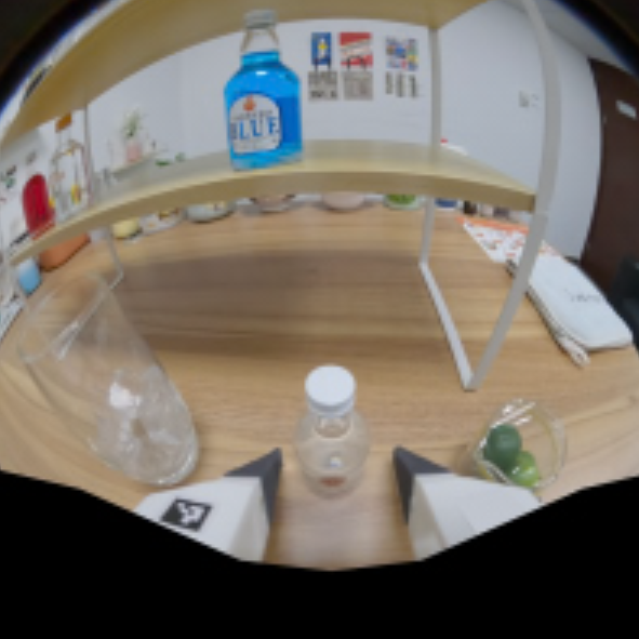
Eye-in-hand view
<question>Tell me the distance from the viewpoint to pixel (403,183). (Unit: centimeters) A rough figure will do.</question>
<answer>About 11cm</answer>
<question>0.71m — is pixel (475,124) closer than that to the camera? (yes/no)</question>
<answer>No</answer>
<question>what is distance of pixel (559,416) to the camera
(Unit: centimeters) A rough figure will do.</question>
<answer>About 16cm</answer>
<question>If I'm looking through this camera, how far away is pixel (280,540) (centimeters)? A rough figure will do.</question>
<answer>About 13cm</answer>
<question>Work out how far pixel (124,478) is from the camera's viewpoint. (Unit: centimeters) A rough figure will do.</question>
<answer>About 15cm</answer>
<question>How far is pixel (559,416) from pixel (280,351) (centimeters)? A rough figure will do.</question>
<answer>About 26cm</answer>
